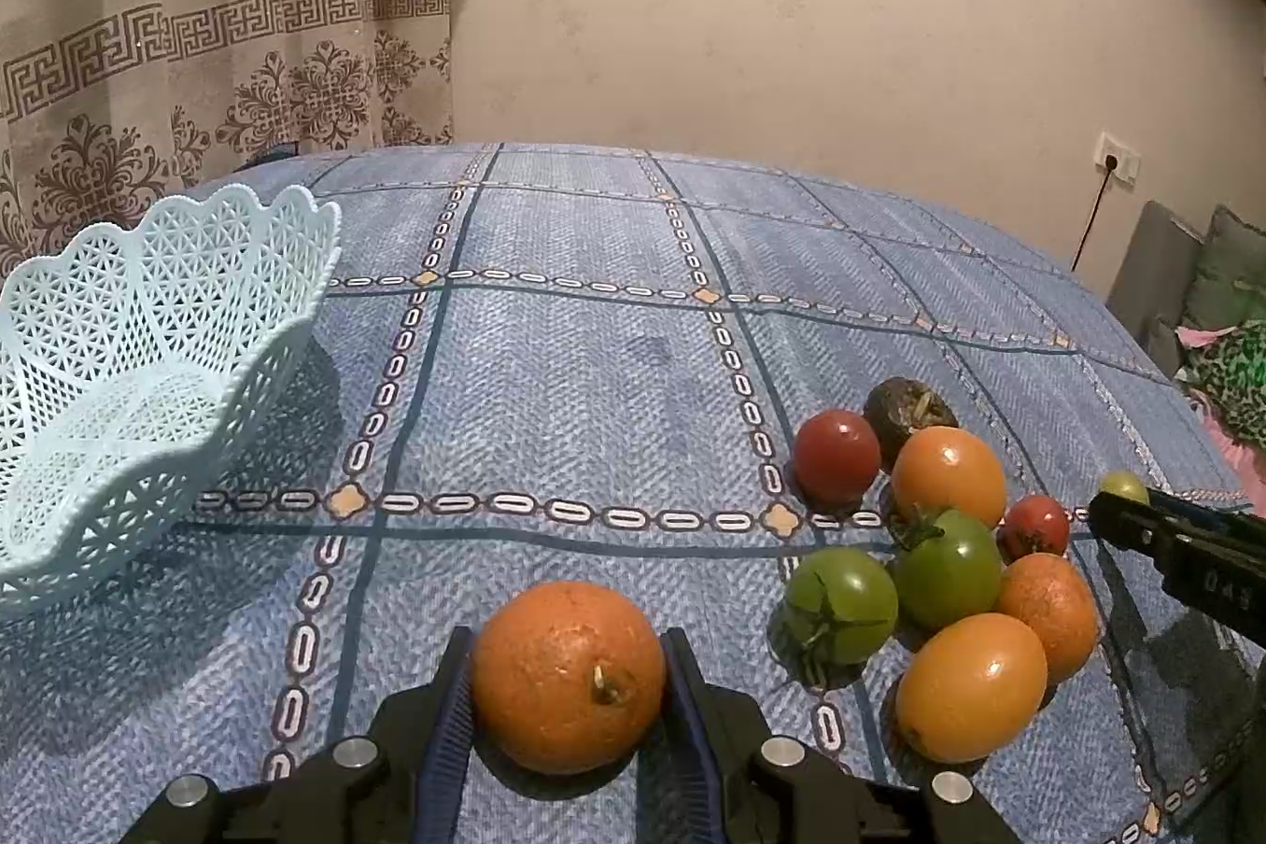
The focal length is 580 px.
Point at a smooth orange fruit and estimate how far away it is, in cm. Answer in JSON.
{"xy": [568, 663], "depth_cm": 9.7}
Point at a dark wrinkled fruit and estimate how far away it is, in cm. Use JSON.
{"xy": [899, 405], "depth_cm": 17.8}
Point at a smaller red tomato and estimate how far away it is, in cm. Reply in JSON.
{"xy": [1034, 524], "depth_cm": 14.7}
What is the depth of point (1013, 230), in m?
0.91
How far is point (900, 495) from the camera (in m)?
0.16
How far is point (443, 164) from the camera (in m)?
0.36
